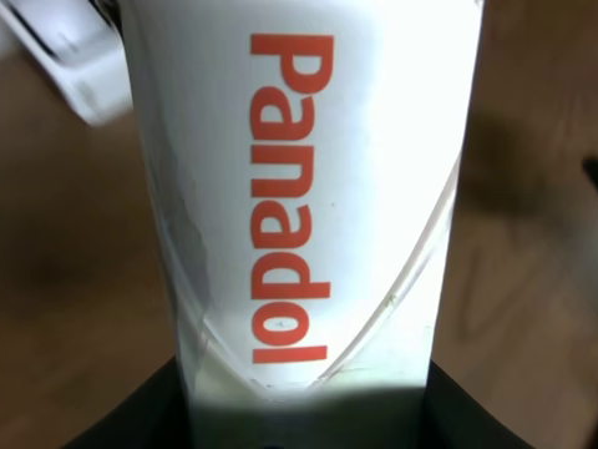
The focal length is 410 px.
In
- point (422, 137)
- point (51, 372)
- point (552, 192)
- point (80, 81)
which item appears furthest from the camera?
point (552, 192)

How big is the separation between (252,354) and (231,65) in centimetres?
4.3

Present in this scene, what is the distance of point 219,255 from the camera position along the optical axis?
0.198 feet

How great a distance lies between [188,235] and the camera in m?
0.060

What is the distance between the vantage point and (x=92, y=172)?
1.322 feet

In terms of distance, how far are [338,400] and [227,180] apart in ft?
0.133

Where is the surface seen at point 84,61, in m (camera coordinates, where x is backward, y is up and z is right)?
(-0.377, 0.151, -0.200)

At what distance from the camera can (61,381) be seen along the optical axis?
0.330 metres

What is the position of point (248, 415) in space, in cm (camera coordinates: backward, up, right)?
(-6.6, -3.1, -0.8)

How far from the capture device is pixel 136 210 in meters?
0.397

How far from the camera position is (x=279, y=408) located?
0.066 metres

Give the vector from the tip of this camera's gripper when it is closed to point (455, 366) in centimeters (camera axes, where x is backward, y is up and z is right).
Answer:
(-30.7, -10.9, 15.7)

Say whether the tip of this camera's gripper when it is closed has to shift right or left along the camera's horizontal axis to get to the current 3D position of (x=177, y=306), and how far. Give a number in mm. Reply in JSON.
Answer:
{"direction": "left", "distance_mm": 20}

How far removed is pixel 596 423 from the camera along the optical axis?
40.2 centimetres

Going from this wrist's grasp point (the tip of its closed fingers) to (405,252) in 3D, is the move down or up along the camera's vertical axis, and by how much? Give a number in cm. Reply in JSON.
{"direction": "up", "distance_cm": 2.9}

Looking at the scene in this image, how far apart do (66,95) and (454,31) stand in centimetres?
41.4

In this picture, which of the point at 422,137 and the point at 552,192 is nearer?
the point at 422,137

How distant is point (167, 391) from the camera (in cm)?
6.9

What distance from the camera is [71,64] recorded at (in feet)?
1.220

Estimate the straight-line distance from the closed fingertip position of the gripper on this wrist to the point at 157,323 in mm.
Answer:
301

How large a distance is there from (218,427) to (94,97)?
41.5 centimetres

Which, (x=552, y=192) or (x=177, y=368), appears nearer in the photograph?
(x=177, y=368)

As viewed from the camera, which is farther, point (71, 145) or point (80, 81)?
point (71, 145)

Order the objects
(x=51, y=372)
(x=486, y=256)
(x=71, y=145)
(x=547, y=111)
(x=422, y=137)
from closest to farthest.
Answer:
(x=422, y=137), (x=51, y=372), (x=71, y=145), (x=486, y=256), (x=547, y=111)

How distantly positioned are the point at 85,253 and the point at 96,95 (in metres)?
0.157

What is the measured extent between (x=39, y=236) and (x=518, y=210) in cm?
52.4

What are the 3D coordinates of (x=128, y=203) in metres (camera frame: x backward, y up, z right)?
(-0.398, 0.020, -0.166)
